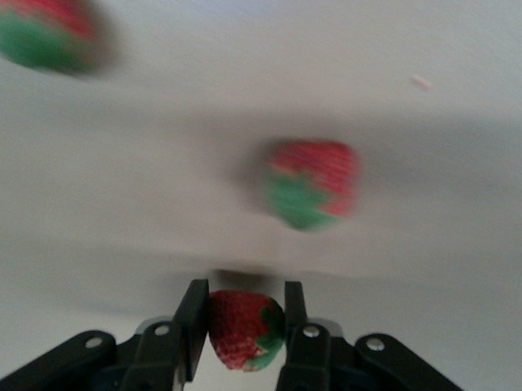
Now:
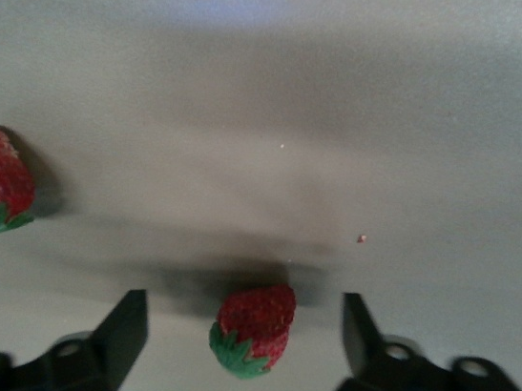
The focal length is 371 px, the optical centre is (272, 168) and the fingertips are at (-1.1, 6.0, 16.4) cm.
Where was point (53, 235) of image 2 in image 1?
[105, 95]
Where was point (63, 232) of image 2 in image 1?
[114, 91]
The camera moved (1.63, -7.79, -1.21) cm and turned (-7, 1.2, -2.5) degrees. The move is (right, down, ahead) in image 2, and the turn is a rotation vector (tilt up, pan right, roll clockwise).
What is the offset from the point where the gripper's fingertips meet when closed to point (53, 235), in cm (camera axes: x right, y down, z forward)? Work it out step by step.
Match in image 1: (105, 95)
Lens distortion: small
Corrected for the turn = (105, 95) rotated by (7, -1.2, 2.5) degrees = (94, 38)
Shift in y = 38 - 235 = -197 px
Pixels from centre = 38 - 168 = -130 px
Depth = (focal length · move down - pixels from centre · move ahead) / shift = (371 · (-7.79) - (-130) · (-1.21)) / (-197) = (-2890.09 - 157.3) / (-197) = -3047.39 / (-197) = 15.5 cm
Right of the camera = (x - centre x) · depth / focal length = (53 - 272) · 15.5 / 371 = -9.1 cm
Down from the camera = (y - centre y) · depth / focal length = (235 - 168) · 15.5 / 371 = 2.8 cm
Offset = (right, down, depth) - fingertips = (-9.1, 2.8, 15.5) - (-1.1, 6.0, 16.4) = (-8.0, -3.2, -0.9) cm
Between the fingers? no
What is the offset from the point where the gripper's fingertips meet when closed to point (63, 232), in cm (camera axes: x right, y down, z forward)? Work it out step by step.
Match in image 1: (114, 91)
Lens distortion: small
Corrected for the turn = (114, 91) rotated by (7, -1.2, 2.5) degrees = (104, 34)
Shift in y = 34 - 232 = -198 px
Pixels from centre = 34 - 168 = -134 px
Depth = (focal length · move down - pixels from centre · move ahead) / shift = (371 · (-7.79) - (-134) · (-1.21)) / (-198) = (-2890.09 - 162.14) / (-198) = -3052.23 / (-198) = 15.4 cm
Right of the camera = (x - centre x) · depth / focal length = (63 - 272) · 15.4 / 371 = -8.7 cm
Down from the camera = (y - centre y) · depth / focal length = (232 - 168) · 15.4 / 371 = 2.7 cm
Offset = (right, down, depth) - fingertips = (-8.7, 2.7, 15.4) - (-1.1, 6.0, 16.4) = (-7.6, -3.3, -1.0) cm
Between the fingers? no
